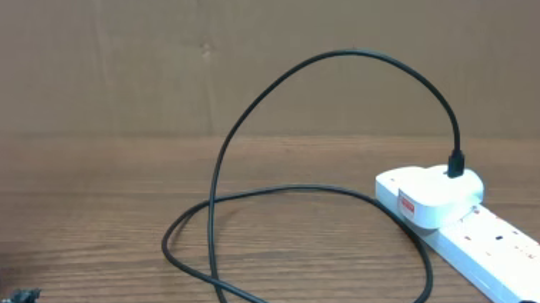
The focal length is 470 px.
(1) Under 10 inches from the camera, the surface at x=287, y=147?
Solution: no
(2) What's the depth to the surface at x=60, y=116? A rough figure will do. Answer in a sentence.
Solution: The estimated depth of the surface at x=60, y=116 from the camera is 27 inches.
(3) How far is it from the surface at x=387, y=177 over to the surface at x=305, y=122? A rough figure will do. Answer in a sentence.
Solution: Between the surface at x=387, y=177 and the surface at x=305, y=122, the distance is 8 inches.
